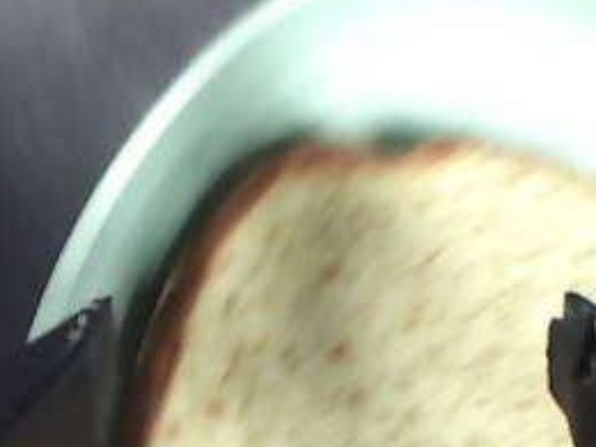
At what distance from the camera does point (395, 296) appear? 8.4in from the camera.
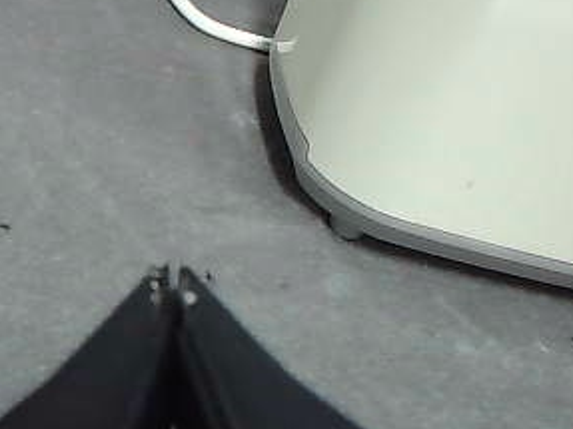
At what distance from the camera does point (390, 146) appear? 13.2in from the camera.
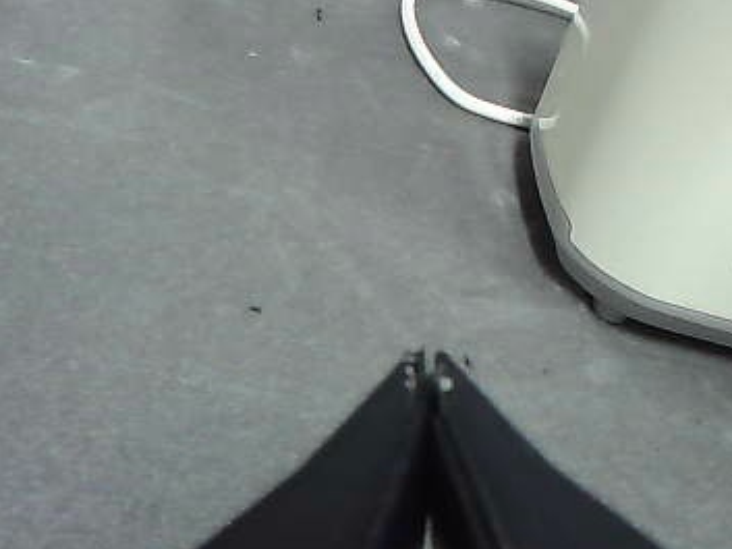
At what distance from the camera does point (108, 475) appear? 10.2in from the camera.
